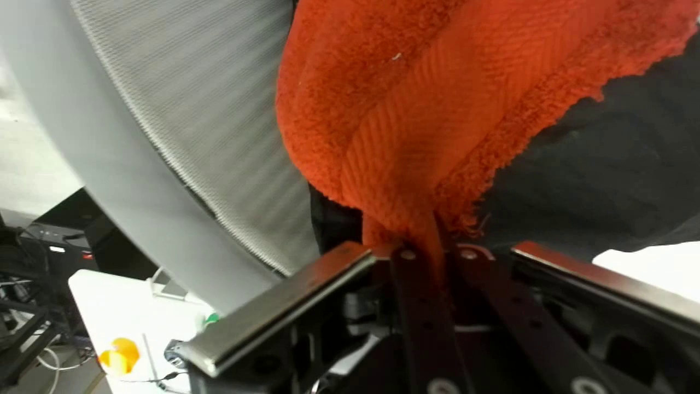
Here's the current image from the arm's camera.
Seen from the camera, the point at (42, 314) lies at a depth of one hundred twenty-six centimetres.
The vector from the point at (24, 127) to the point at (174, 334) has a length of one hundred sixteen centimetres.
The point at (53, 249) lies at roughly one hundred ten centimetres from the camera.
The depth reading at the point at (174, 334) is ninety-one centimetres.
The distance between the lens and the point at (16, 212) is one hundred seventy-five centimetres.
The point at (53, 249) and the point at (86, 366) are fifty-five centimetres apart.
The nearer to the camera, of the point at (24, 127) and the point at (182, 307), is the point at (182, 307).
